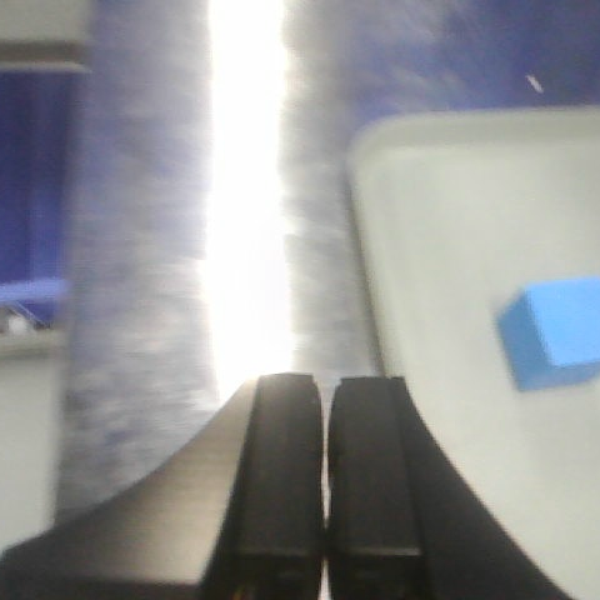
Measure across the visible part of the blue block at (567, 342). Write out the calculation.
Physical size ≈ 4.3 cm
Endpoints: (547, 281), (581, 382)
Size in pixels = √((581 − 547)² + (382 − 281)²) = 107 px
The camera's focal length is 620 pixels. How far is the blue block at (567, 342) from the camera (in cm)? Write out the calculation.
Depth = focal length × physical size ÷ size in pixels = 620 × 4.3 ÷ 107 = 24.9 cm
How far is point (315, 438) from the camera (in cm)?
9.8
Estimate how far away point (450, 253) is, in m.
0.288
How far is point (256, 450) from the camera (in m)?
0.092
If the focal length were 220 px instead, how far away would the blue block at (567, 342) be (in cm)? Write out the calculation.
Depth = focal length × physical size ÷ size in pixels = 220 × 4.3 ÷ 107 = 8.8 cm
